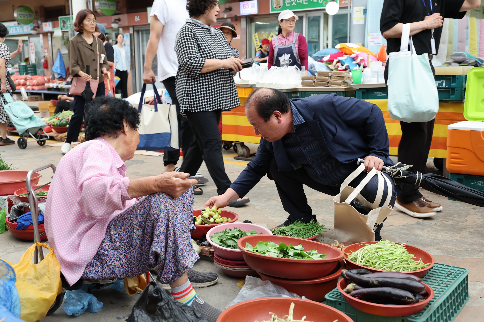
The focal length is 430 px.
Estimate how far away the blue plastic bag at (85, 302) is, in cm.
214.1
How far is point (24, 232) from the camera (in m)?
3.150
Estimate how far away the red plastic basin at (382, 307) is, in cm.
179.4
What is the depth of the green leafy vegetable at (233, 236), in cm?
264.8
